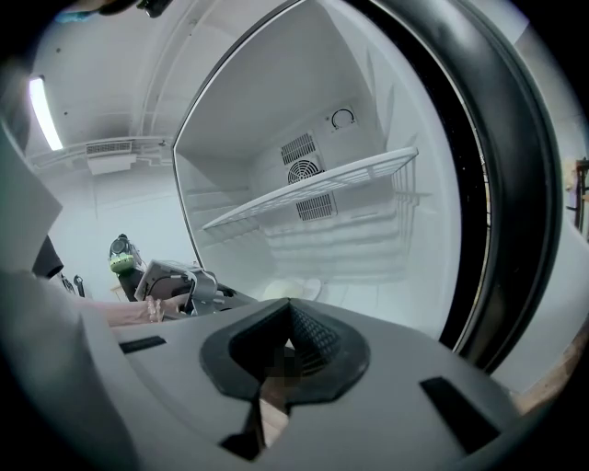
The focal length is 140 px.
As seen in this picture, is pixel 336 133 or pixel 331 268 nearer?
pixel 336 133

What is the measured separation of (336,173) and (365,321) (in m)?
0.108

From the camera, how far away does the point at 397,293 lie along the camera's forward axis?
0.201 m

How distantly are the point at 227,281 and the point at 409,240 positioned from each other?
1.209 feet

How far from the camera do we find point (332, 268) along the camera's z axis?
340 mm

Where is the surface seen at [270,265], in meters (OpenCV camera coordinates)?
(-0.074, 0.103, 0.428)

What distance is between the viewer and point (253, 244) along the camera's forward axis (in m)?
0.389

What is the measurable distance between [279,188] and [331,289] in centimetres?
28.0

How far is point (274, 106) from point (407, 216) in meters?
0.290

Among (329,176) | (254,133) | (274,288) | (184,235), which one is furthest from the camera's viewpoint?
(184,235)

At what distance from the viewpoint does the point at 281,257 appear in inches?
16.75

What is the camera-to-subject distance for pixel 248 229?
0.383 metres

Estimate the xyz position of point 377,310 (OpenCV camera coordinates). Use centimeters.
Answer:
(13.7, 12.7, 18.9)

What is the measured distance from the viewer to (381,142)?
18.2 centimetres

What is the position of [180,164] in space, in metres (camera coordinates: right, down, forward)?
(-0.255, -0.155, 0.245)

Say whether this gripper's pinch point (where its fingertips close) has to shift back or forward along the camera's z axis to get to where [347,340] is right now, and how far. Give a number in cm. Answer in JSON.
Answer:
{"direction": "back", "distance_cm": 5.3}

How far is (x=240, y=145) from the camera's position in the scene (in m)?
0.307

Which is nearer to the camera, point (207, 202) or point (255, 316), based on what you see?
point (255, 316)

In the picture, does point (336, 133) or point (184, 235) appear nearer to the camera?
point (336, 133)

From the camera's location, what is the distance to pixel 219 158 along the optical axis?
320mm

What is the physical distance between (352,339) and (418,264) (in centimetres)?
13.0

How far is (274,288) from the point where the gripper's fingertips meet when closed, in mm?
270

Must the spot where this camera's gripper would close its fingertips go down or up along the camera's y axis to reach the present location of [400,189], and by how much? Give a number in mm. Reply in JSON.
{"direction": "up", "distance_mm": 111}

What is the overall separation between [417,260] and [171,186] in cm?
408.6

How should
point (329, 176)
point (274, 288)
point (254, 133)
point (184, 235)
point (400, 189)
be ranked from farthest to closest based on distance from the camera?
point (184, 235) > point (274, 288) > point (254, 133) > point (400, 189) > point (329, 176)

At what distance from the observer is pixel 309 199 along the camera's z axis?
32.7 centimetres

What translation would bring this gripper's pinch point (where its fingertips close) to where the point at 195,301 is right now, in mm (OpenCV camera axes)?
(-106, 26, 25)
